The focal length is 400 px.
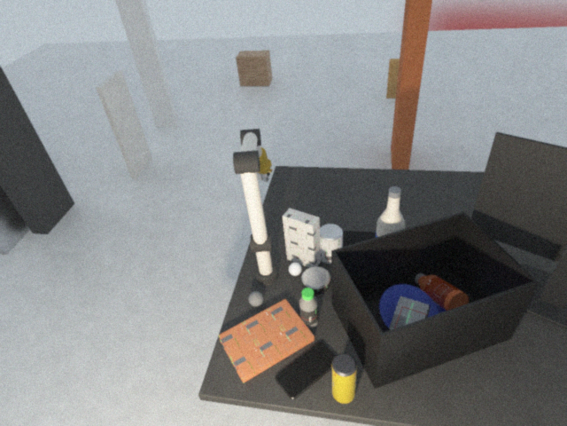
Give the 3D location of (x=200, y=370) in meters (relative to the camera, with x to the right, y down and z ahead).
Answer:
(-0.350, 0.665, 1.705)

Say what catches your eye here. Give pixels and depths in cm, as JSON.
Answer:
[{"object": "bottle", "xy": [441, 292], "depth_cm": 100.1}, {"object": "book", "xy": [265, 339], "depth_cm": 105.6}, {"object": "can", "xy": [316, 280], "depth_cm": 117.5}, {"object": "phone", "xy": [306, 370], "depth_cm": 99.5}]

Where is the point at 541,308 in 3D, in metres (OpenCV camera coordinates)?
(0.685, 0.253, 1.069)

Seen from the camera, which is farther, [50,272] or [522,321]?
[50,272]

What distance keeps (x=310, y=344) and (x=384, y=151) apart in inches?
81.65

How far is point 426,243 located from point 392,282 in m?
0.153

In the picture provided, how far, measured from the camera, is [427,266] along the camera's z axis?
3.823 ft

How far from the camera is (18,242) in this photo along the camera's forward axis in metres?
2.442

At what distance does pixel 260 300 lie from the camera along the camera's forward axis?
1.144 metres

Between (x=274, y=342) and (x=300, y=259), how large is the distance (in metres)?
0.293

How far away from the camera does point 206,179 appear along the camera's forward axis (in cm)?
278.3

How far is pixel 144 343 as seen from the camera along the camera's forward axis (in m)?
1.827

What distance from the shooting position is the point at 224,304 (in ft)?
6.418

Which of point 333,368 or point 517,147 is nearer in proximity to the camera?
point 333,368

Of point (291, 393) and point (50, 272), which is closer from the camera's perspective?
point (291, 393)

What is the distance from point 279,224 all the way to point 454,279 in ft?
1.945

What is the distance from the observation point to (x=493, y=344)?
3.314 ft

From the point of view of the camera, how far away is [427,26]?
2078 millimetres
